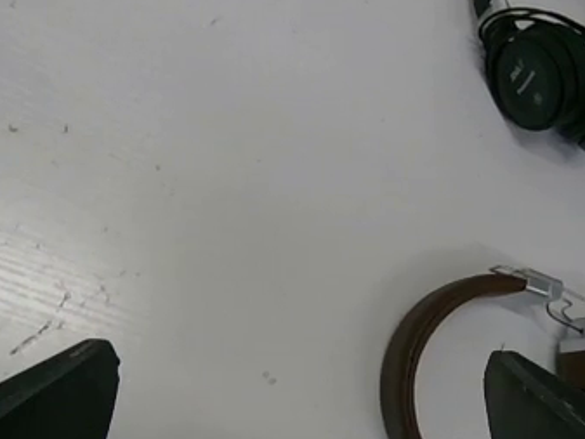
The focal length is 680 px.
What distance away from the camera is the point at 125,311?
361mm

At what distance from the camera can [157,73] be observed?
397 millimetres

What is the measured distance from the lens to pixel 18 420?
10.4 cm

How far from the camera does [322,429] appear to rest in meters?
0.384

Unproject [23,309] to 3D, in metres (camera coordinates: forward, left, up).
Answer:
(0.345, 0.135, -0.046)

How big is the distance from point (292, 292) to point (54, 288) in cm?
12.9

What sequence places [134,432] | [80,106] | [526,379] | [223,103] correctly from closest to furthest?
[526,379] → [134,432] → [80,106] → [223,103]

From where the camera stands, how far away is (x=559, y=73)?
0.424 m

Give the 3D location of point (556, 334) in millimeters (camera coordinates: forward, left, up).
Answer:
(455, -181, -79)

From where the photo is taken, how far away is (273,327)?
1.271 ft

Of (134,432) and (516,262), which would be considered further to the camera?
(516,262)

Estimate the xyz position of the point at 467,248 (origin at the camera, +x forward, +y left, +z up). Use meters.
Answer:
(0.445, -0.115, -0.020)

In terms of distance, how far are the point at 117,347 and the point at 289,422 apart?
0.340ft

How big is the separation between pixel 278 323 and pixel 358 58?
0.179 metres

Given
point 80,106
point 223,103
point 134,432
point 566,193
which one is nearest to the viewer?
point 134,432

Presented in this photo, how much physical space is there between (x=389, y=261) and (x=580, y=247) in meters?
0.156

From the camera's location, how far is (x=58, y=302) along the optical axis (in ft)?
1.151

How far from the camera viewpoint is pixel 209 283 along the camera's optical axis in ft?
1.247

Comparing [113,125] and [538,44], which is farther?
[538,44]

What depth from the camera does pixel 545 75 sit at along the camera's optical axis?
1.409 feet

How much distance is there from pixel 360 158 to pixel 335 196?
0.102ft

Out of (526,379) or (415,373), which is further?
(415,373)

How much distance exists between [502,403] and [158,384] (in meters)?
0.260
